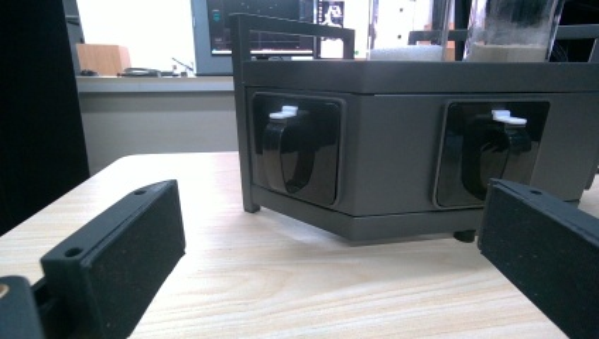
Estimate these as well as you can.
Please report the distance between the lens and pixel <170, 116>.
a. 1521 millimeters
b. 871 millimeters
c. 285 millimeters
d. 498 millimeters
a. 1521 millimeters
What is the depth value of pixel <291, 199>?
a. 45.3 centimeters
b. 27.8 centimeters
b. 27.8 centimeters
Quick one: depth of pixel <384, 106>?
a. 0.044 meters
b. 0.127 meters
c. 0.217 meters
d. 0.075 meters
c. 0.217 meters
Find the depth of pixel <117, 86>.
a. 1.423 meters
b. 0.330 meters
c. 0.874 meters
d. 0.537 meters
a. 1.423 meters
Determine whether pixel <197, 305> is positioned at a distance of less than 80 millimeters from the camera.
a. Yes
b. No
b. No
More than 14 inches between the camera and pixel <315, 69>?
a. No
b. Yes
a. No
